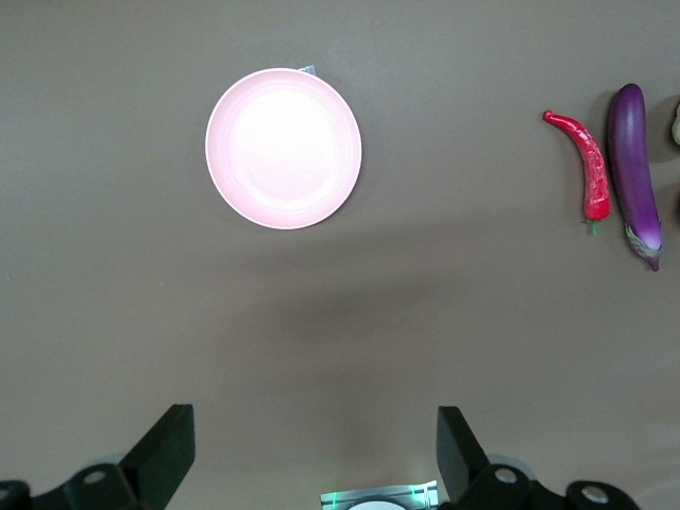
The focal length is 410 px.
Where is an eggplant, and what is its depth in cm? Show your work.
Position in the image: (633, 159)
Edges: (620, 89), (644, 260)
Size in the image = √((644 − 620)² + (260 − 89)²) = 173 px
Actual size ≈ 23.2 cm
Depth = focal length × actual size ÷ size in the image = 410 × 23.2 ÷ 173 = 55.0 cm
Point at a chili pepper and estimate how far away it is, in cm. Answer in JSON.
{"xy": [585, 163], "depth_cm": 53.5}
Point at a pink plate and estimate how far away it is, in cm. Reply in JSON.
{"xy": [284, 149], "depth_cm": 53.9}
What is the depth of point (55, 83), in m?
0.526
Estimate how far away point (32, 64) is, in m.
0.521
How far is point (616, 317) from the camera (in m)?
0.597
